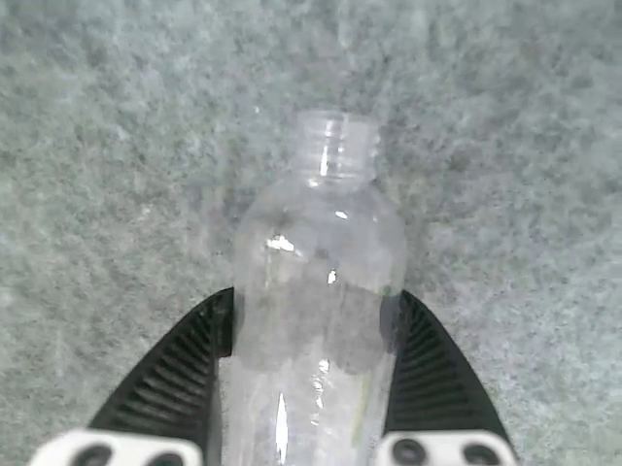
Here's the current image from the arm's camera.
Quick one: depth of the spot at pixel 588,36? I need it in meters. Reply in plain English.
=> The distance from the camera to the spot at pixel 588,36 is 0.108 m.
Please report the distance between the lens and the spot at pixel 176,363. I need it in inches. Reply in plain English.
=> The camera sees the spot at pixel 176,363 at a depth of 3.8 in.
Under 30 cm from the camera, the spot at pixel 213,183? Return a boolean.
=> True
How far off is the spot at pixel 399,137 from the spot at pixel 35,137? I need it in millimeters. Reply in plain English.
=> As the crow flies, the spot at pixel 35,137 to the spot at pixel 399,137 is 98 mm.
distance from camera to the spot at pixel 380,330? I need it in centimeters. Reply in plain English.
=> Measured from the camera, the spot at pixel 380,330 is 13.1 cm away.
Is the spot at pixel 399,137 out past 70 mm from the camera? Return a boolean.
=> True
